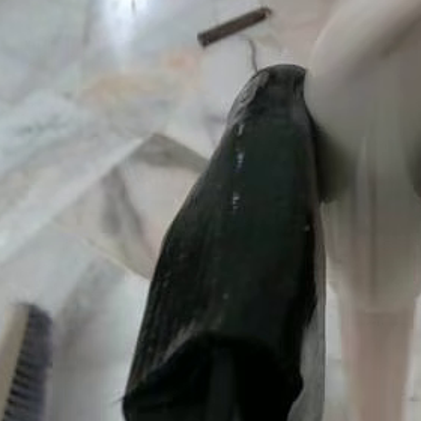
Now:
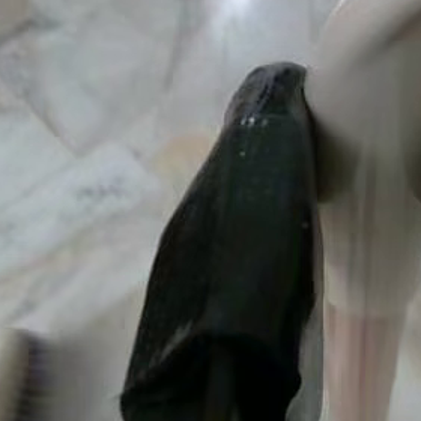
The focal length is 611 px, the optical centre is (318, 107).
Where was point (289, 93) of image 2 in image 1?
on the gripper
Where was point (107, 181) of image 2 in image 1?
[43, 119]
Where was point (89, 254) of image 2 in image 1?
[37, 174]
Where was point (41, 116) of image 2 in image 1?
out of view
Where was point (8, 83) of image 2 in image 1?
out of view
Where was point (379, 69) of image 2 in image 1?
moved
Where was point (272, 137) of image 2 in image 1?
on the gripper
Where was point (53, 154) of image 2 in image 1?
out of view
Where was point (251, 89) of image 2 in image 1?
on the gripper
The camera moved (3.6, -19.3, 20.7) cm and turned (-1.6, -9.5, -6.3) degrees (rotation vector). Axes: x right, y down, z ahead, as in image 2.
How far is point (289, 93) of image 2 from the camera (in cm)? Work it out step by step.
Match in image 1: it moves with the camera, so can't triangulate
Depth by eye ≈ 8.1 cm
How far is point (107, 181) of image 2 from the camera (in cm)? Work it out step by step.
Match in image 1: (43, 119)
Lens distortion: small
Without the rotation = (43, 119) rotated by (1.6, 9.5, 6.3) degrees = (158, 79)
Parallax in y = 79 - 181 = -102 px
Pixels from centre = 79 - 107 = -28 px
Depth = (focal length · move down - pixels from centre · move ahead) / parallax = (611 · (-19.3) - (-28) · 20.7) / (-102) = (-11792.3 - (-579.6)) / (-102) = -11212.7 / (-102) = 109.9 cm
